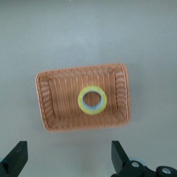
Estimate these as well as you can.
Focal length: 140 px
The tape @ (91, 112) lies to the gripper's right.
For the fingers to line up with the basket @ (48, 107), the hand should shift 11.4 cm to the left.
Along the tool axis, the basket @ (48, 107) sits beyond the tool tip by 41.5 cm.
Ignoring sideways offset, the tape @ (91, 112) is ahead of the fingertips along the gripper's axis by 39.3 cm.
